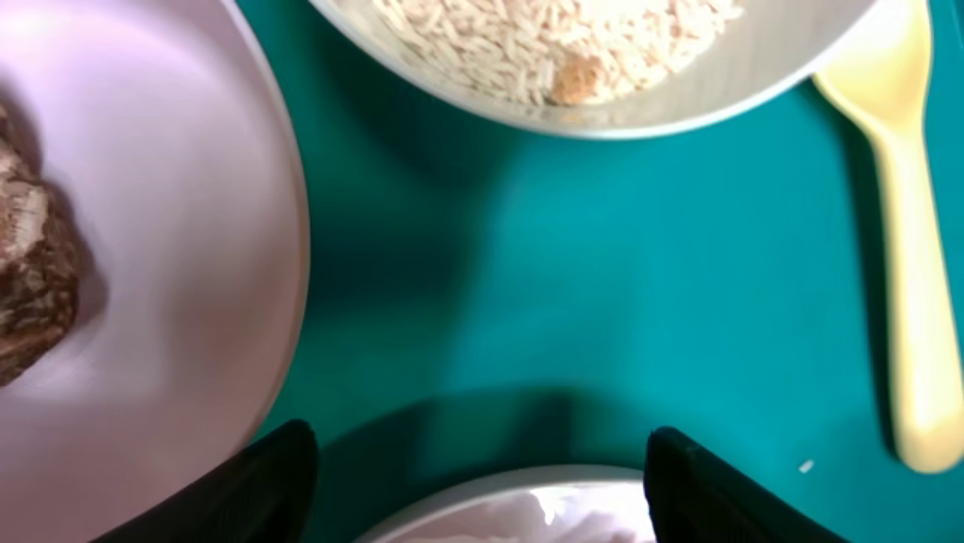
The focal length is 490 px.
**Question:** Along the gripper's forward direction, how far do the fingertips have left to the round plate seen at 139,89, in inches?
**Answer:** 1.9 inches.

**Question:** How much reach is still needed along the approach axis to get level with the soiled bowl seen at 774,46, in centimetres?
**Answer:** 2.8 centimetres.

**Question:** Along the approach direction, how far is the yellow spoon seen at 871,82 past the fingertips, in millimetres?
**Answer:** 58 millimetres.

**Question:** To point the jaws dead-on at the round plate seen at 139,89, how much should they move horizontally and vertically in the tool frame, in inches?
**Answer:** Left 3.1 inches and up 2.4 inches.

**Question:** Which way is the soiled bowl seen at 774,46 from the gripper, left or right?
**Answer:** Right.

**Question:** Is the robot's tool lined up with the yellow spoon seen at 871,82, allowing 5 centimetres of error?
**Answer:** No.

